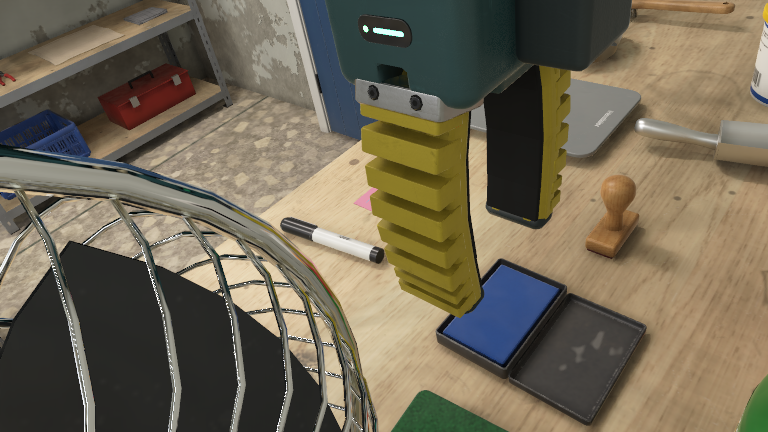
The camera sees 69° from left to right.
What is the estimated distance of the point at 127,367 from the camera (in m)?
0.13

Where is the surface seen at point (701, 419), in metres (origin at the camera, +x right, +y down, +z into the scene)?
(0.236, 0.151, 0.416)

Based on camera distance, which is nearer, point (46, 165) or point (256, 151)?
point (46, 165)

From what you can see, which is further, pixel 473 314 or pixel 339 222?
pixel 339 222

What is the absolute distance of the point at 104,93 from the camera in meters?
2.91

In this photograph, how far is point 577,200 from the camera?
2.046 feet

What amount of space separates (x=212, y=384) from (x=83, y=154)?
276.5cm

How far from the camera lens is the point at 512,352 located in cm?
47.0

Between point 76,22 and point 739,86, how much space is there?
2.87 m

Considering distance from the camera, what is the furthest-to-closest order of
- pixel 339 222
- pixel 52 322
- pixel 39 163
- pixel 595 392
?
1. pixel 339 222
2. pixel 595 392
3. pixel 52 322
4. pixel 39 163

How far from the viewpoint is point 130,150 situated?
2.64 metres

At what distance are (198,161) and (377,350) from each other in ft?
7.49

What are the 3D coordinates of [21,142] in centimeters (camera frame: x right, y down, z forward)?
(-168.5, -34.2, 260.5)

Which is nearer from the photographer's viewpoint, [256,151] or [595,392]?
[595,392]

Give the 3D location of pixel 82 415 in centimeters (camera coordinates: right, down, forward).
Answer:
(-7.0, 4.6, 13.0)

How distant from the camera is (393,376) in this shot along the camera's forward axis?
1.593ft

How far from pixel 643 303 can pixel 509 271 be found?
121mm

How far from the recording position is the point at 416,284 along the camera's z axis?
0.22 meters

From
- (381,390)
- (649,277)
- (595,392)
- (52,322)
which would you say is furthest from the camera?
(649,277)

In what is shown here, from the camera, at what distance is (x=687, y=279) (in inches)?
20.34

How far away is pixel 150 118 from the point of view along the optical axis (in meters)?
2.78

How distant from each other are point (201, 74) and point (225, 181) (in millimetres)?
1168

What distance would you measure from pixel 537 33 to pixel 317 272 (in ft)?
0.29
